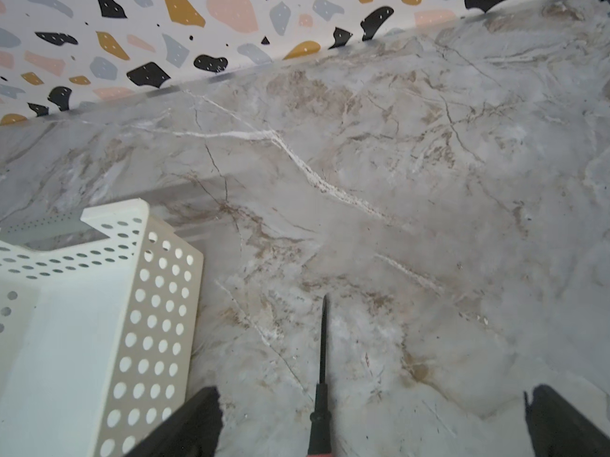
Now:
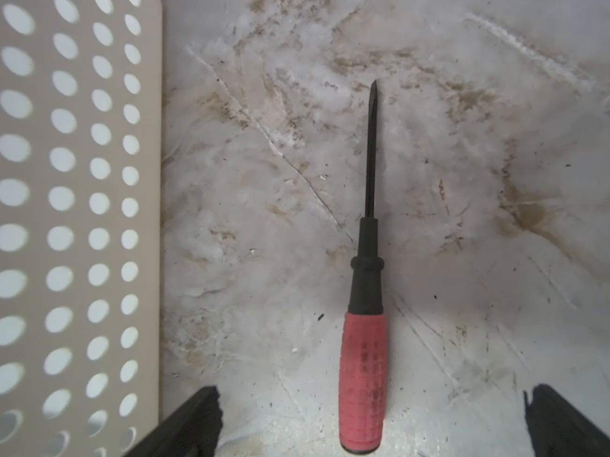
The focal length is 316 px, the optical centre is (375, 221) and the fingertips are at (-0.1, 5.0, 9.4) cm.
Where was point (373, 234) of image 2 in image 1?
[325, 394]
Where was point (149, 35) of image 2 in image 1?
[194, 278]
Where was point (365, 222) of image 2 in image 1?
[319, 386]
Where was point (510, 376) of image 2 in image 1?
out of view
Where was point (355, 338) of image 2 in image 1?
out of view
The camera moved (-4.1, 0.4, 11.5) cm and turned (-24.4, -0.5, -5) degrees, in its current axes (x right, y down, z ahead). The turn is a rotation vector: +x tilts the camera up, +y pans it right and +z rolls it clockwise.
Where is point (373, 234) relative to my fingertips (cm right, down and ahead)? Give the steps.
In image 1: (325, 394)
Lens distortion: small
With the camera's turn undone = (325, 394) rotated by (24.4, 0.5, 5) degrees = (326, 241)
Disparity in x = 326 - 373 = -47 px
Pixels from centre = 326 - 375 = -49 px
Depth = (focal length · move right - pixels from centre · move ahead) / disparity = (316 · (-4.1) - (-49) · 11.5) / (-47) = (-1295.6 - (-563.5)) / (-47) = -732.1 / (-47) = 15.6 cm
Right of the camera = (x - centre x) · depth / focal length = (373 - 375) · 15.6 / 316 = -0.1 cm
Down from the camera = (y - centre y) · depth / focal length = (234 - 221) · 15.6 / 316 = 0.6 cm
Offset = (right, down, depth) - fingertips = (-0.1, 0.6, 15.6) - (-0.1, 5.0, 9.4) = (0.0, -4.4, 6.2) cm
Is that point where the fingertips would close? no
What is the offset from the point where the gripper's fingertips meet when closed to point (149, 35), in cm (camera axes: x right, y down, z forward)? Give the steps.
In image 1: (194, 278)
Lens distortion: small, but non-square pixels can throw off triangulation
Estimated depth ≈ 17.0 cm
Right of the camera ≈ -12.2 cm
Down from the camera ≈ -9.4 cm
Offset = (right, down, depth) - fingertips = (-12.2, -9.4, 17.0) - (-0.1, 5.0, 9.4) = (-12.1, -14.4, 7.6) cm
Is that point where the fingertips would close? no
